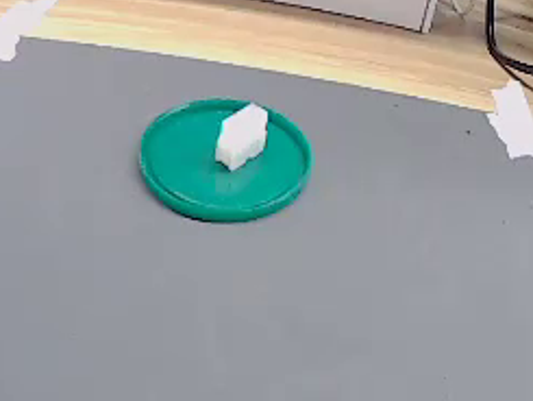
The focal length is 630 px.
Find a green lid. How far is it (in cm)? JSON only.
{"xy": [181, 173], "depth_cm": 30.5}
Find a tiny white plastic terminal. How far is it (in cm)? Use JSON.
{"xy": [244, 129], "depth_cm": 31.7}
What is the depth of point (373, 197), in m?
0.307
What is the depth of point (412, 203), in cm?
30.5
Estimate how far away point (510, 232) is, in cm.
29.2
